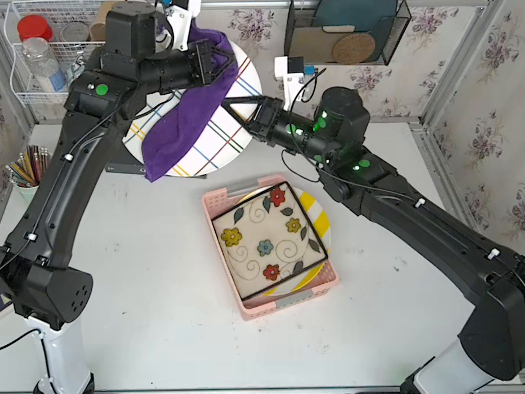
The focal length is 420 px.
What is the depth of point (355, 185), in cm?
56.7
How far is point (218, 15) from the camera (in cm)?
103.2
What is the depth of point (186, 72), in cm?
61.6
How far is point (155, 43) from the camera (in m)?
0.552
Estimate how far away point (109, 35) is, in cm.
52.2
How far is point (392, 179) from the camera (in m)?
0.570
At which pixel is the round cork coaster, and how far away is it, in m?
(349, 48), 0.990 m
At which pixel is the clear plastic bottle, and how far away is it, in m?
(36, 49), 0.865 m
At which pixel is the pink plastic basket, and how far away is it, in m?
(225, 197), 0.985 m
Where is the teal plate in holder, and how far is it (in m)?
(367, 11), 0.941 m
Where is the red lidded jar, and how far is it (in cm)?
(29, 25), 92.2 cm
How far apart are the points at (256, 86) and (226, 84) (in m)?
0.049
